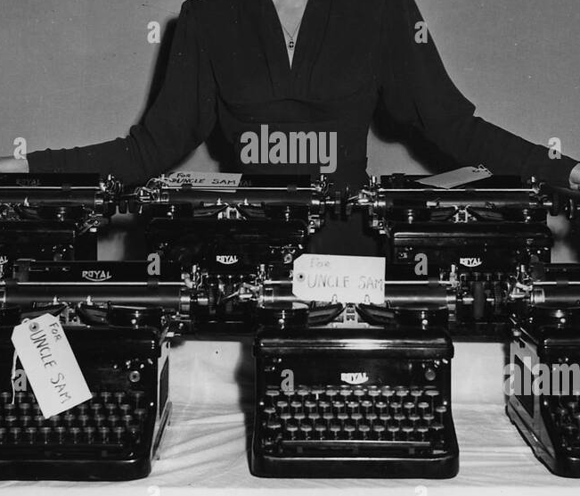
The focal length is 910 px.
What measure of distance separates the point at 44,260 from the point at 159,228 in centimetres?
35

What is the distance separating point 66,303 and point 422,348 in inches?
29.7

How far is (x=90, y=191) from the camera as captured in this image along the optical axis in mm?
2599

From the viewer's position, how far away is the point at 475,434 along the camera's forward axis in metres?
2.05

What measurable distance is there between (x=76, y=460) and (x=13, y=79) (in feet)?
9.88

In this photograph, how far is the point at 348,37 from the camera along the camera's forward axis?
3.61 meters

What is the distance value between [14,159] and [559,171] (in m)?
1.84

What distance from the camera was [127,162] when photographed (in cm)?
353

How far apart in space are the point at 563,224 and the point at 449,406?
283 cm

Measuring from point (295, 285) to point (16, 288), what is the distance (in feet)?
1.96

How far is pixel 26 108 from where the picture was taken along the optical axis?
439 centimetres

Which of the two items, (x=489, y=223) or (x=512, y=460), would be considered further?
(x=489, y=223)

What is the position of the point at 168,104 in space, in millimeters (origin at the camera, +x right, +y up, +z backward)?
(-486, 575, -3605)

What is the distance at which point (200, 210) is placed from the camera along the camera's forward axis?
8.20 feet

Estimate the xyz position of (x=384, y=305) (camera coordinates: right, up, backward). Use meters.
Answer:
(0.20, -0.12, -1.92)

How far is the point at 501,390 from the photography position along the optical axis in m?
2.22

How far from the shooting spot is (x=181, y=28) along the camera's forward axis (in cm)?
364

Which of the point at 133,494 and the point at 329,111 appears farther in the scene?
the point at 329,111

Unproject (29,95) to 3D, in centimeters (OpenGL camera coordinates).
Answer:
(-127, 74, -438)

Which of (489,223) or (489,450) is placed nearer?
(489,450)

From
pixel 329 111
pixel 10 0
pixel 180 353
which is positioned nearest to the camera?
pixel 180 353

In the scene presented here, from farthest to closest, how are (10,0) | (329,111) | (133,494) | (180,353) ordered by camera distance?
1. (10,0)
2. (329,111)
3. (180,353)
4. (133,494)

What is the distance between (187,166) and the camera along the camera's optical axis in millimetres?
4366
